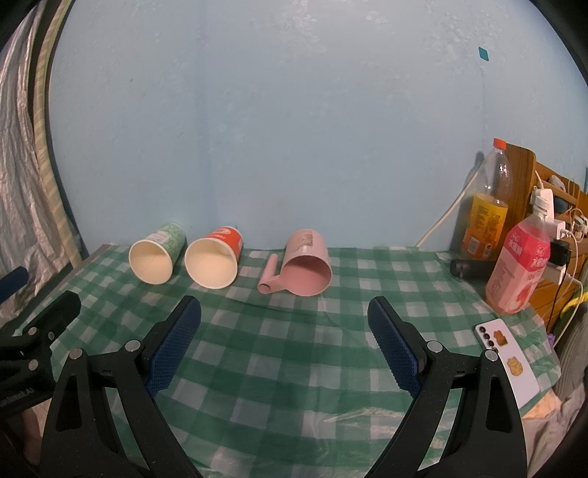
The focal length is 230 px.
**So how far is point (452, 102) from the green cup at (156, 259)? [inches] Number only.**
25.3

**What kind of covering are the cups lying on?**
A checked tablecloth

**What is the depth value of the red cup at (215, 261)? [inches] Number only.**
15.3

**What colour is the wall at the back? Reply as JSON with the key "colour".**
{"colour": "light blue"}

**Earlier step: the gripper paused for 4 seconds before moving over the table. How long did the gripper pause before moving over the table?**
4 seconds

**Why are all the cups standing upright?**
They aren't upright; the cups are lying on their sides.

